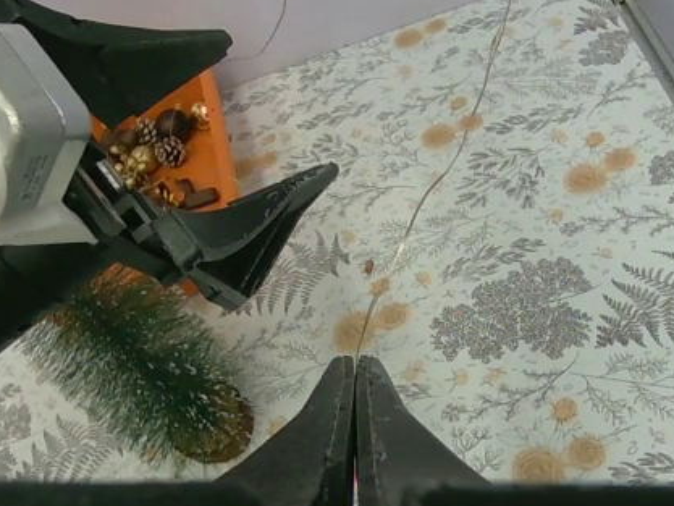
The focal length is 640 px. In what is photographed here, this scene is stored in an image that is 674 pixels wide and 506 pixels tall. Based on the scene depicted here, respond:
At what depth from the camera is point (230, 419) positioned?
57.2 centimetres

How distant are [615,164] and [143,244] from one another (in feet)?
1.741

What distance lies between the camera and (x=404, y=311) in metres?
0.622

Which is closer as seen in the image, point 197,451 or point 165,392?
point 165,392

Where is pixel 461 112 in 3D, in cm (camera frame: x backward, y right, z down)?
(-75.6, 14.8, -16.6)

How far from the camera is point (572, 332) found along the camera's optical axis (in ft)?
1.797

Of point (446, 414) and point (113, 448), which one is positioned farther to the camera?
point (113, 448)

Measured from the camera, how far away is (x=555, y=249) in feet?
1.978

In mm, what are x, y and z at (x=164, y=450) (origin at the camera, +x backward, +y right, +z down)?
(-617, -170, 194)

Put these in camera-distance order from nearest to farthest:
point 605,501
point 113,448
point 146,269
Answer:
point 605,501
point 146,269
point 113,448

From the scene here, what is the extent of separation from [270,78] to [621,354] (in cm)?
62.8

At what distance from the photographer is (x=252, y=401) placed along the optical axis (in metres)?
0.622

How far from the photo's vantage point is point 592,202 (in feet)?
2.028

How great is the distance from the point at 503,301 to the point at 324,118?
14.76 inches

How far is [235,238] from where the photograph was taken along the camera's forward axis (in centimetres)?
25.2

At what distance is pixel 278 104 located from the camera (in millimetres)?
892

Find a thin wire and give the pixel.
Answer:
[458,154]

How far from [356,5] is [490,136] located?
0.954 ft
